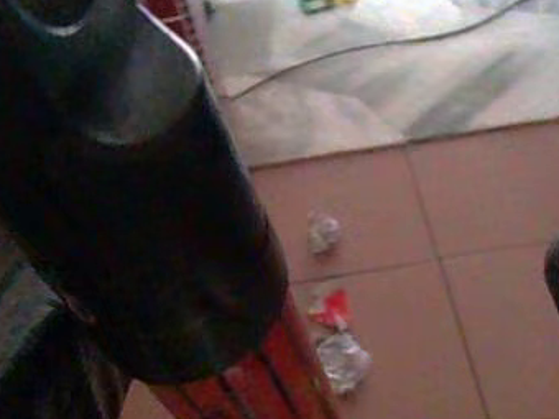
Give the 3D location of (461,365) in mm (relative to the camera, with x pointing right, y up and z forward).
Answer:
(243, -208, 881)

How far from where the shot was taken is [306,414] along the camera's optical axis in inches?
3.46

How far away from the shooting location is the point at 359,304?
0.965m

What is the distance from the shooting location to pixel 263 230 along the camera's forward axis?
2.70 inches

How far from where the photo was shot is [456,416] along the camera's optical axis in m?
0.839

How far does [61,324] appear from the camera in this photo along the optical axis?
0.071 m

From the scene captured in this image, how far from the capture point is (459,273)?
0.970 metres

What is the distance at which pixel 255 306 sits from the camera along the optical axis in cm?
6.7

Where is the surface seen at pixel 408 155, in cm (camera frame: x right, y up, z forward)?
(22.4, 9.4, 115.4)

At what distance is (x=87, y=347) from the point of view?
0.074m

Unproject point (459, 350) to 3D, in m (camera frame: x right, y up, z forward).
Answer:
(0.244, -0.191, 0.895)

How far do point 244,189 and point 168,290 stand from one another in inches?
0.47

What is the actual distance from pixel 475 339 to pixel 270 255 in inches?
35.08

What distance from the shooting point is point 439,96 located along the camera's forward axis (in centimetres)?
125.0
